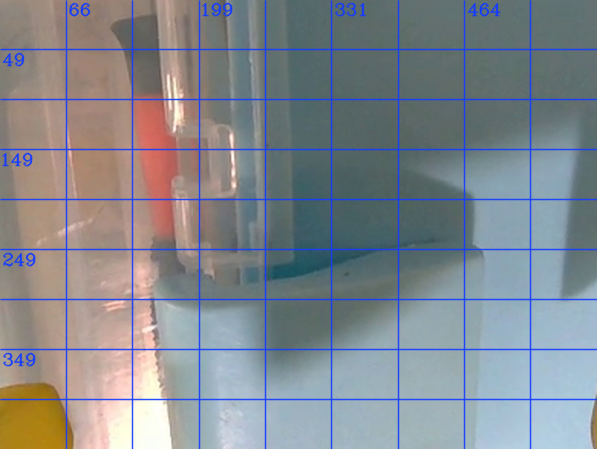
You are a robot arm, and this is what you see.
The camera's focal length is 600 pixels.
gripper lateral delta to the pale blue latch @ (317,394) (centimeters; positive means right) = -0.2
